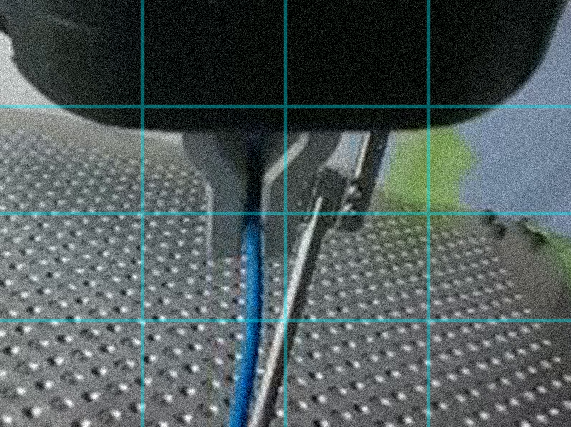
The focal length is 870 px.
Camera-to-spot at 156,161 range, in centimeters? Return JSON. {"answer_cm": 65.9}
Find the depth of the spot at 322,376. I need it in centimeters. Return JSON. {"answer_cm": 42.6}
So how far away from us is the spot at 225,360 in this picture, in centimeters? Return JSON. {"answer_cm": 41.5}
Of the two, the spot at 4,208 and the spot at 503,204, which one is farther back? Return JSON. {"answer": "spot at 503,204"}
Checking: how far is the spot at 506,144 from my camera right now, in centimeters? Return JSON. {"answer_cm": 99.1}
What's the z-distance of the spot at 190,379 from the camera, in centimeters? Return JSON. {"answer_cm": 39.0}
